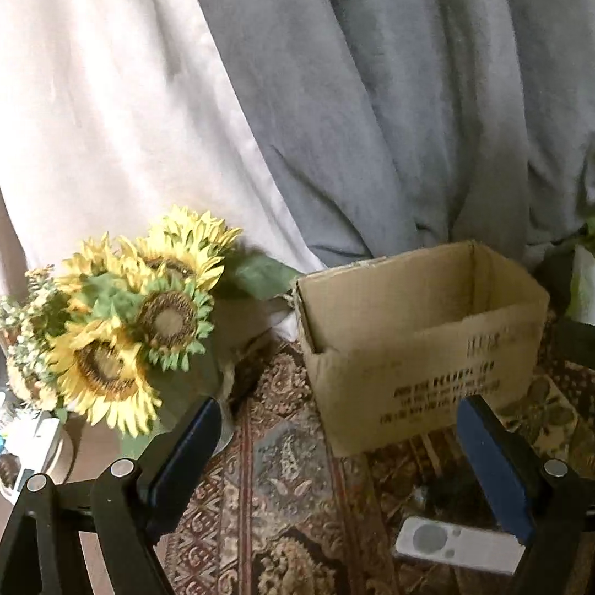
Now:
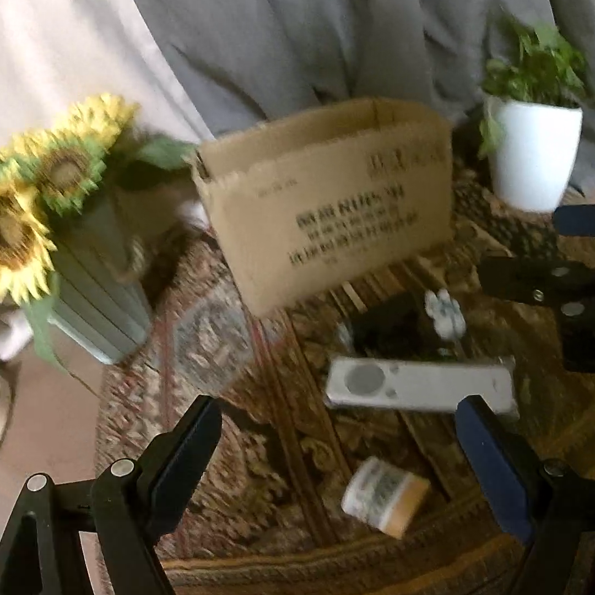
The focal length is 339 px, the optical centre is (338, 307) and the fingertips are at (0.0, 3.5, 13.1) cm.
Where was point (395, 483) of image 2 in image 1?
out of view
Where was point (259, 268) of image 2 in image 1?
[349, 422]
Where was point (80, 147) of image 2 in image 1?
[182, 291]
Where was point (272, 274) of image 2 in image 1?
[361, 427]
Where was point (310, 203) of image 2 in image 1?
[410, 379]
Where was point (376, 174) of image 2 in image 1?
[473, 353]
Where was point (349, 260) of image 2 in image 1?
[432, 419]
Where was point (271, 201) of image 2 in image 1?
[375, 377]
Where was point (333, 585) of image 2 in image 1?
out of view
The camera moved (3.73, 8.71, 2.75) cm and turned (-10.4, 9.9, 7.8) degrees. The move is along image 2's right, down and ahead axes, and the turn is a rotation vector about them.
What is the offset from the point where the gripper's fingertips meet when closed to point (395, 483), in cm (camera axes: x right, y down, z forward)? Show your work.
Same point in image 1: out of view, so can't triangulate
Estimated depth ≈ 16.3 cm
Right of the camera ≈ 3.1 cm
Down from the camera ≈ 9.5 cm
From the fingertips = (right, down, depth) - fingertips = (3.1, 9.5, 16.3) - (0.0, 3.5, 13.1) = (3.1, 6.0, 3.2) cm
If I closed now, would that point be between the fingertips? no
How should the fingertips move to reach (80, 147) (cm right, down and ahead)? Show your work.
Same point in image 1: (182, 291)
Lens distortion: too large to triangulate
Estimated depth ≈ 17.4 cm
Right of the camera ≈ -19.0 cm
Down from the camera ≈ -11.8 cm
From the fingertips = (right, down, depth) - fingertips = (-19.0, -11.8, 17.4) - (0.0, 3.5, 13.1) = (-19.0, -15.3, 4.3) cm
If I closed now, would that point be between the fingertips? no
